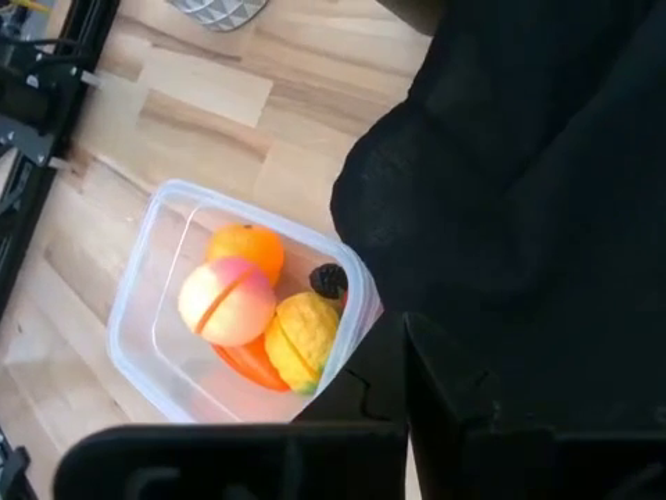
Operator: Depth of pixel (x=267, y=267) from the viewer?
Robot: Maybe 30.1cm.
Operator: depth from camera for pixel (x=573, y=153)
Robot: Approximately 19.1cm.
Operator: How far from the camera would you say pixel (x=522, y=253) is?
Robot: Looks like 19.6cm.
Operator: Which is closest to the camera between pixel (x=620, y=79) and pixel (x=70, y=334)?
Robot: Pixel (x=620, y=79) is closer.
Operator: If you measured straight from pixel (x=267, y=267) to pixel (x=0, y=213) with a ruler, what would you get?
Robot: Estimated: 45.0cm.
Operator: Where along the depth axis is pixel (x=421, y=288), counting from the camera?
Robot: About 21.0cm from the camera.
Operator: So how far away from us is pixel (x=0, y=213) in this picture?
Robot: Looks like 56.9cm.
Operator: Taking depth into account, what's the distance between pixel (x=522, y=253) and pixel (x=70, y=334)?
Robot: Estimated: 48.4cm.
